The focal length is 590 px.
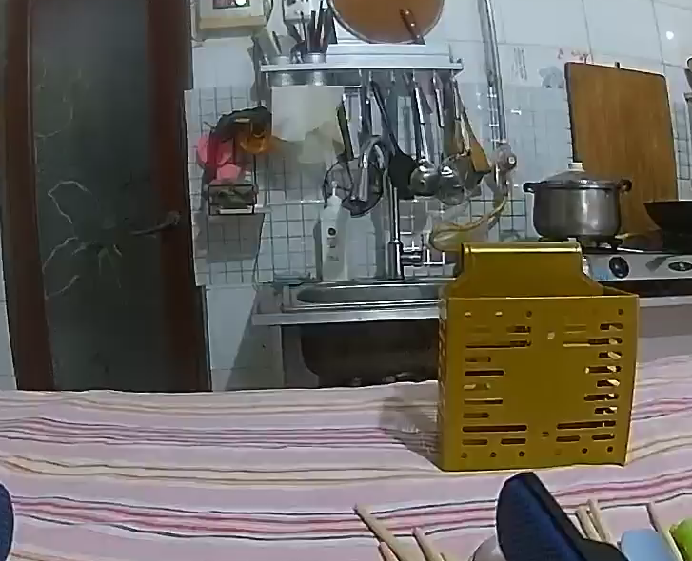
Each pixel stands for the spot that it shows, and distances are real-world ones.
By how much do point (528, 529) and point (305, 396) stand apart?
0.51 meters

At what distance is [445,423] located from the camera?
0.42m

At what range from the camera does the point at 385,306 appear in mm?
1206

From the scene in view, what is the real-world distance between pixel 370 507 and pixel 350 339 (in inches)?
35.63

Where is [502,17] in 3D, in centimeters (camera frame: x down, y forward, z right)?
(-85.3, 174.4, 53.3)

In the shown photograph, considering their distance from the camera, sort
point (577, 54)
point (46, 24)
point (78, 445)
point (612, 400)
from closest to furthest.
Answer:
point (612, 400)
point (78, 445)
point (46, 24)
point (577, 54)

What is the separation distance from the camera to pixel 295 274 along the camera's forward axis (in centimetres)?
173.3

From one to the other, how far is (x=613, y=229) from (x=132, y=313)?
1.41 meters

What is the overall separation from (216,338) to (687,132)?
181.7 centimetres

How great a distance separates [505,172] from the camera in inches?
67.75

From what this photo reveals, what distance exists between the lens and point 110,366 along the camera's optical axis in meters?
1.74

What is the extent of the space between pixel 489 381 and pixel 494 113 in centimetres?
149.7

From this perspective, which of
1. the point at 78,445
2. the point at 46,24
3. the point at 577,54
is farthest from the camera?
the point at 577,54

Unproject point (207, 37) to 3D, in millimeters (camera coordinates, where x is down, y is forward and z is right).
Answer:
(-745, 1645, -398)

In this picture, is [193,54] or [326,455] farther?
[193,54]

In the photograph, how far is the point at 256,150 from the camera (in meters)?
1.62

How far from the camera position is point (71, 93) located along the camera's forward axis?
5.378ft

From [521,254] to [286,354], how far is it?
0.87 meters

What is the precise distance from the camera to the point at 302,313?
1.17 meters

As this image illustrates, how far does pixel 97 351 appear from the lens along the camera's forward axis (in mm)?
1728

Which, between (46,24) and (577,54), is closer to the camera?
(46,24)

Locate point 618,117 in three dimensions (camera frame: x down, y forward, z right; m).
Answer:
(-0.553, 1.793, 0.936)

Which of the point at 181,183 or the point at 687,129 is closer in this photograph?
the point at 181,183
